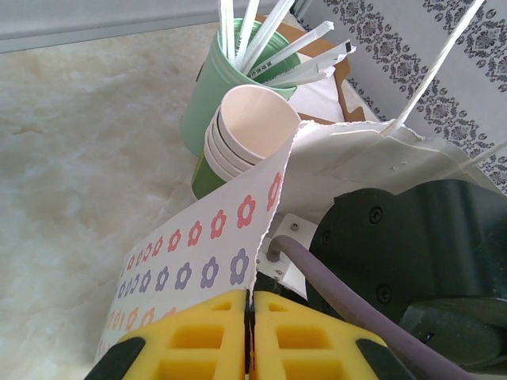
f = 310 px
[request] How far does the straw wrapper near column 283, row 55 sit from the gripper fingertips (mm)?
[reply] about 341 millimetres
